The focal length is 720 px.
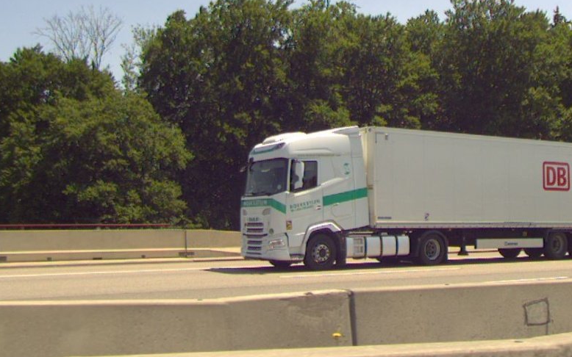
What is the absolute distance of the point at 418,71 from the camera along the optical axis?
2647 inches

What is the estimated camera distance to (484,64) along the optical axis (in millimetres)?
68381

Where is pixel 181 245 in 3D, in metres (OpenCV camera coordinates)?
(-3.57, 2.19, 24.70)

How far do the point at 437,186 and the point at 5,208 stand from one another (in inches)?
1632

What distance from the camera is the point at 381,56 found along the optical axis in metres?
64.7

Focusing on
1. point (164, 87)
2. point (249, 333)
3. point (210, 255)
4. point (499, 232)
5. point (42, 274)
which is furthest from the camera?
point (164, 87)

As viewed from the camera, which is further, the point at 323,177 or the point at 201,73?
the point at 201,73

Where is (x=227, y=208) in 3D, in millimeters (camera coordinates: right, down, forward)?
(-4700, 2289, 58367)

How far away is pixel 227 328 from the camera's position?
4171 millimetres

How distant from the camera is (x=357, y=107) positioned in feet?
226

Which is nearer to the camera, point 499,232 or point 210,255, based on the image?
point 499,232

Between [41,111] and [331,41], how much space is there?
82.8 feet

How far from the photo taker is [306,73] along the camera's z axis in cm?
6174

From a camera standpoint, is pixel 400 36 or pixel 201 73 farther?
pixel 400 36

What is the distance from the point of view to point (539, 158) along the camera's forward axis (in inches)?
971

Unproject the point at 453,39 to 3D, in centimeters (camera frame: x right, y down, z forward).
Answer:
(1678, -1348, 7248)

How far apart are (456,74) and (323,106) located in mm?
23527

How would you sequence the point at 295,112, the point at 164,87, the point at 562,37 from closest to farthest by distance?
1. the point at 295,112
2. the point at 164,87
3. the point at 562,37

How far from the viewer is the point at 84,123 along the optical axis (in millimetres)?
46054

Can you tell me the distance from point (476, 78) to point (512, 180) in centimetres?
4733

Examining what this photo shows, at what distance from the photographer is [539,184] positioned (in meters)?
24.5

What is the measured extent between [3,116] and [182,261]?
35768 mm

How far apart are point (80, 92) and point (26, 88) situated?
191 inches
